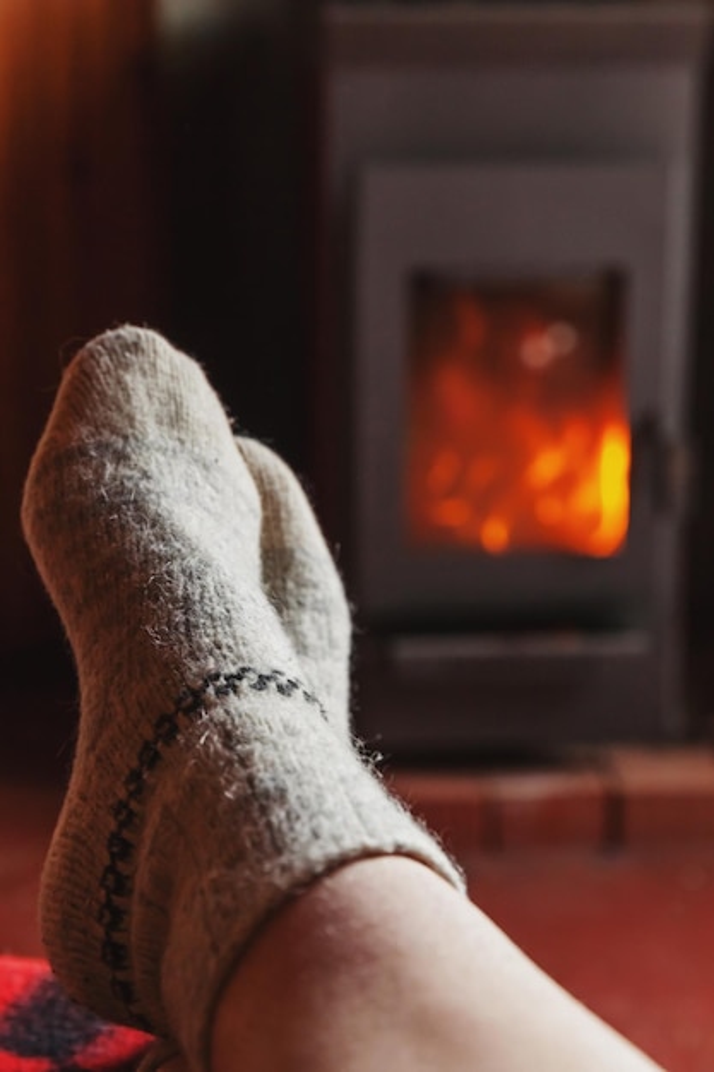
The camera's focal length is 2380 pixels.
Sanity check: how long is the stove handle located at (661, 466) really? Looks like 12 cm.
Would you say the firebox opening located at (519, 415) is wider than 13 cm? yes
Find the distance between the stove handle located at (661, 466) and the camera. I'd say 262 cm.
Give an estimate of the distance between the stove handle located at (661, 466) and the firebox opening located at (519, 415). Estimated: 17 cm.
